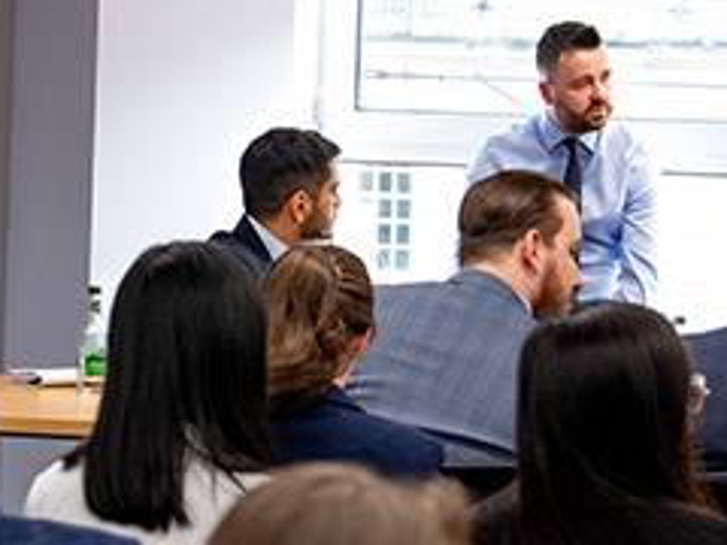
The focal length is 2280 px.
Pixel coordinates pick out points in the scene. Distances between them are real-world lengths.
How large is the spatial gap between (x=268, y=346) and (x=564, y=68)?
10.2 feet

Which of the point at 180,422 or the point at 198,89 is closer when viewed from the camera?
the point at 180,422

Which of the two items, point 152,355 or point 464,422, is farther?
point 464,422

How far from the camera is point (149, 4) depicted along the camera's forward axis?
6.33 m

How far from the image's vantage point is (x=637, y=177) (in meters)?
6.52

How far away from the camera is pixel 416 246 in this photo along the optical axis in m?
6.98

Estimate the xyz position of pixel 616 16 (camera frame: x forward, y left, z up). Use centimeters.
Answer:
(700, -76, 77)

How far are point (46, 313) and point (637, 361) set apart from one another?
3912 millimetres

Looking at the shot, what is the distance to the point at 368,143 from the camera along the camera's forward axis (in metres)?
6.90

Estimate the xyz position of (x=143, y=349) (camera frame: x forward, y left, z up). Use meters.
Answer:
(3.11, 0.30, -0.11)

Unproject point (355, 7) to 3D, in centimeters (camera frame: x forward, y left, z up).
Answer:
(689, 2, 80)

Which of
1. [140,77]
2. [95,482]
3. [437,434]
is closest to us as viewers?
[95,482]

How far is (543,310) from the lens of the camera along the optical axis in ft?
15.0

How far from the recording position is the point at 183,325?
3.10 meters

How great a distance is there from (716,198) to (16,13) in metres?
2.20

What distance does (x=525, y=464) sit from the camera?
9.46 ft

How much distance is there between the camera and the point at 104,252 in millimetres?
6318

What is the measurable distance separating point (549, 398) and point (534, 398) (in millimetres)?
25

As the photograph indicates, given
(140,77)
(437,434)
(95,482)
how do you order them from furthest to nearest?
(140,77)
(437,434)
(95,482)

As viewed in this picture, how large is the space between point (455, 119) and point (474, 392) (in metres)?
2.86

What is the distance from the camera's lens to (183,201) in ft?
20.9

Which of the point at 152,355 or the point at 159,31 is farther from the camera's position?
the point at 159,31

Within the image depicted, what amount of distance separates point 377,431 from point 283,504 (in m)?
1.90
